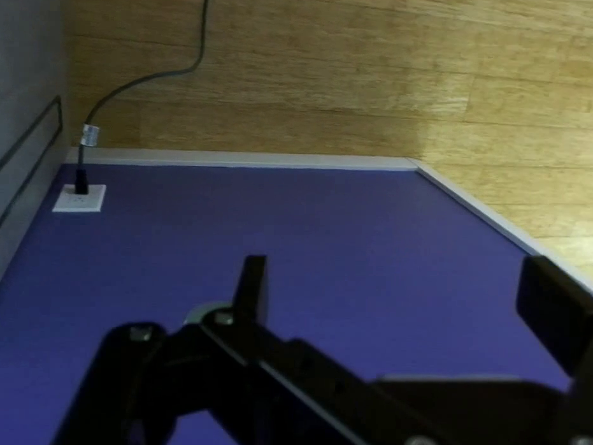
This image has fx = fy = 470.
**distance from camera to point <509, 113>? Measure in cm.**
146.9 cm

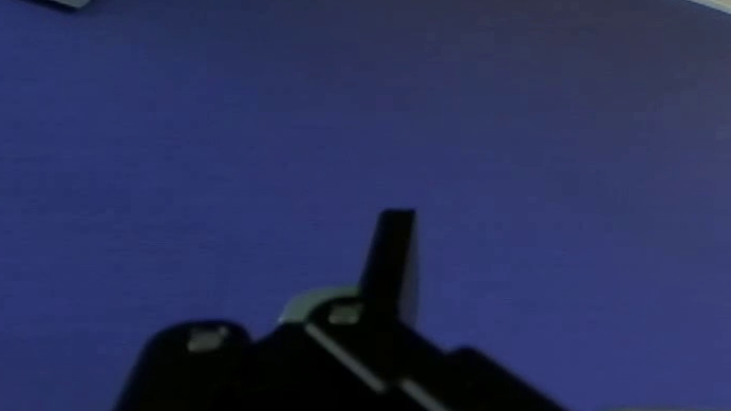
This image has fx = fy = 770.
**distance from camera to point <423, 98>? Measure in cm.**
76.3 cm

